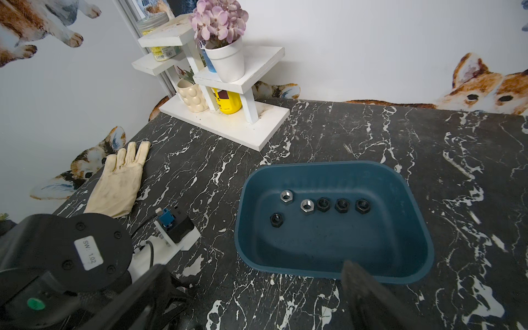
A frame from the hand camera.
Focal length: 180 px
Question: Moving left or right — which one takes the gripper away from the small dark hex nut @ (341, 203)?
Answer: left

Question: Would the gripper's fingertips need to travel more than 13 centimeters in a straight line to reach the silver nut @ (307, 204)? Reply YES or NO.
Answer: YES

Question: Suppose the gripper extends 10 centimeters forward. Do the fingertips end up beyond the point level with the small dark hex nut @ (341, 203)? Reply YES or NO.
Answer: NO

